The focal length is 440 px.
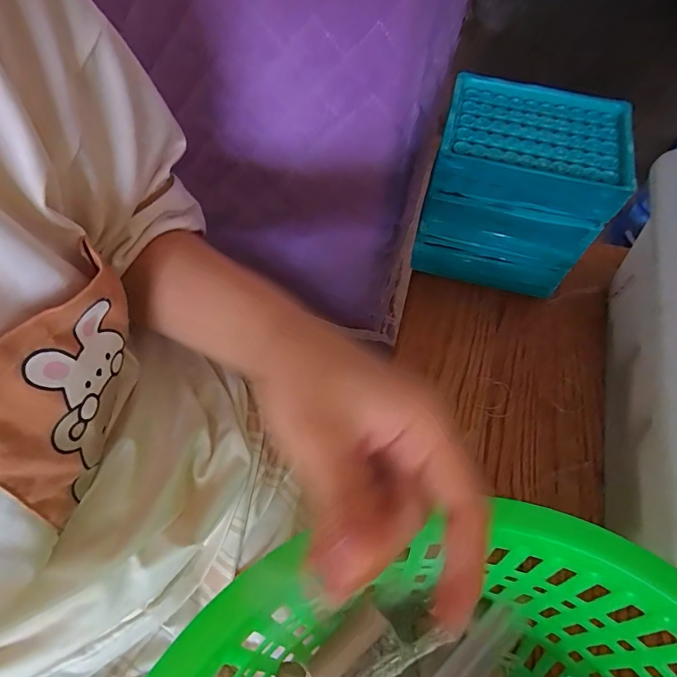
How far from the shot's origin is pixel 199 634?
7.51 inches

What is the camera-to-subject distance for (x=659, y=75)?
948 mm

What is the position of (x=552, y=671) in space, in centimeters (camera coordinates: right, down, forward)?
(13.1, 20.4, 27.2)

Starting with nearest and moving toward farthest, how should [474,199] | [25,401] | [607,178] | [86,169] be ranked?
[25,401]
[86,169]
[607,178]
[474,199]

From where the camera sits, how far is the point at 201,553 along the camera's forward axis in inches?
12.34

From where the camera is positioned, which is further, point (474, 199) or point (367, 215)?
point (367, 215)

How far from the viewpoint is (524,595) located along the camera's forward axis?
0.26 meters

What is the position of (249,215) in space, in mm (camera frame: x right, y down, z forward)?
(-85, -117, 423)

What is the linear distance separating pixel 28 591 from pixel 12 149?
22.2cm

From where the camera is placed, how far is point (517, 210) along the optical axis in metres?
0.33

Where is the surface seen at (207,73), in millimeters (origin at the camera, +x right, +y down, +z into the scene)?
(-97, -196, 328)

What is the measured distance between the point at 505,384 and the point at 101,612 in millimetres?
325

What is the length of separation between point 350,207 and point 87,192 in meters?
0.21

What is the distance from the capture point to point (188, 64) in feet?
1.08

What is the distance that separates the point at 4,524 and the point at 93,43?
214mm

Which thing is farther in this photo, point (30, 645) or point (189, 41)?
point (189, 41)

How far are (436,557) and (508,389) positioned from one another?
0.572ft

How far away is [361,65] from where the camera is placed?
29.9cm

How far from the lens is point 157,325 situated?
0.27 metres

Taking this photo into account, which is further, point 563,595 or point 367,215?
point 367,215

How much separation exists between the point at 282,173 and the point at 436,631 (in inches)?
13.33

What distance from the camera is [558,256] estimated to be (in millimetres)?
356

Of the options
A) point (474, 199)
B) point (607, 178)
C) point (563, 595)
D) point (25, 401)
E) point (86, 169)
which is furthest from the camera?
point (474, 199)
